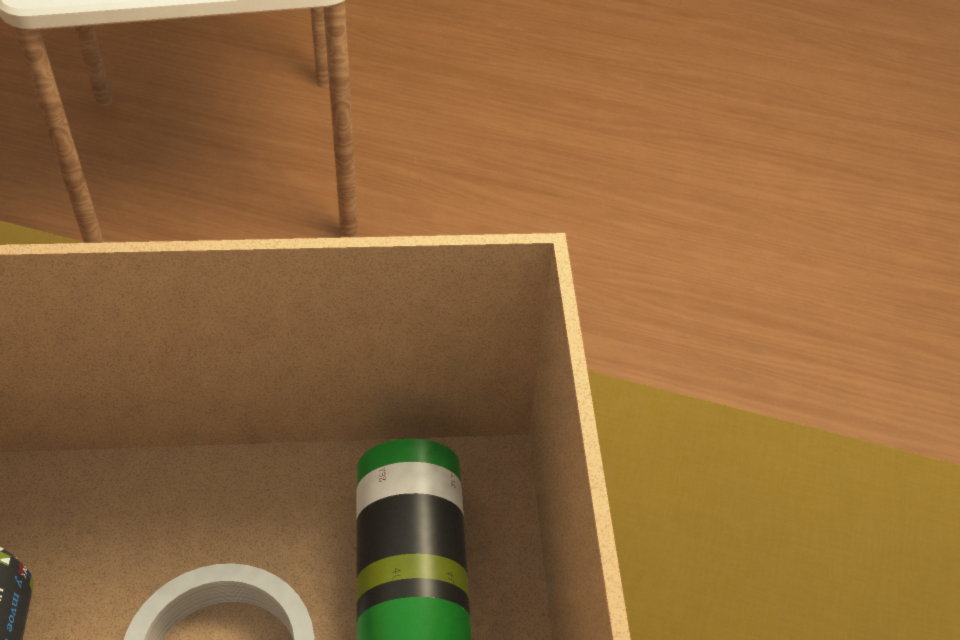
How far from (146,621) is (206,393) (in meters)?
0.128

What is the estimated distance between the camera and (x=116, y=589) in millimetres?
618

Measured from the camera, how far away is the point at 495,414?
0.675m

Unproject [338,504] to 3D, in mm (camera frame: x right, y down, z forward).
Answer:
(-81, 106, 657)

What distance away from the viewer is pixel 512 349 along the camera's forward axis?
0.629m

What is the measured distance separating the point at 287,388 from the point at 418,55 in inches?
60.91

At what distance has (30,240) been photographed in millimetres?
786

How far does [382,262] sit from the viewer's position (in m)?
0.568

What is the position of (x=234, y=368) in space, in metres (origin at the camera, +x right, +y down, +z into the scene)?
(-0.134, 0.026, 0.625)

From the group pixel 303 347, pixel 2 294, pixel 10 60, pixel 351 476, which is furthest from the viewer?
pixel 10 60

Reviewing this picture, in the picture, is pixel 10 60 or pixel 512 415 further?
pixel 10 60

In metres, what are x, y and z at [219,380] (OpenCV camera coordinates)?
(-0.144, 0.033, 0.632)

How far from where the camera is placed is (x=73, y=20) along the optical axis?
1399mm

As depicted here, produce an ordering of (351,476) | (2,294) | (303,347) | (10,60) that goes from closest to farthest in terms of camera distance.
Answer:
(2,294) → (303,347) → (351,476) → (10,60)

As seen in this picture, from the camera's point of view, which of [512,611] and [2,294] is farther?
[512,611]

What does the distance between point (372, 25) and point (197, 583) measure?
1.702 metres

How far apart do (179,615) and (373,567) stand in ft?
0.370

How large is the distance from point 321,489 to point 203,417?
79 millimetres

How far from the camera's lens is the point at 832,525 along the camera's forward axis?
0.667 m

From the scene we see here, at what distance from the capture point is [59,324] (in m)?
0.588

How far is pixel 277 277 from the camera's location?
572 millimetres

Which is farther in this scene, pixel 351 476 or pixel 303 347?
pixel 351 476

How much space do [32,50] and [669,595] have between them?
114.3cm
